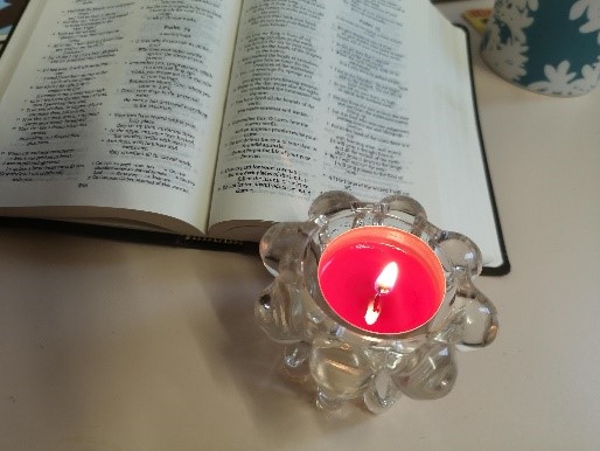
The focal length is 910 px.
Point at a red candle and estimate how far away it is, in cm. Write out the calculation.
Location: (382, 279)
Edges: (319, 262), (442, 297)
Apparent size = √((442 - 319)² + (297 - 262)²) = 128 px
Real size ≈ 3.9 cm
Depth = focal length × real size / apparent size = 910 × 3.9 / 128 = 27.7 cm
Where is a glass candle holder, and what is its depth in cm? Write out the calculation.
Location: (378, 313)
Edges: (262, 255), (488, 344)
Apparent size = √((488 - 262)² + (344 - 255)²) = 243 px
Real size ≈ 7.1 cm
Depth = focal length × real size / apparent size = 910 × 7.1 / 243 = 26.6 cm
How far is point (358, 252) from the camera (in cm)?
27.9
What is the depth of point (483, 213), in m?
0.318
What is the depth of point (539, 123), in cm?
35.5
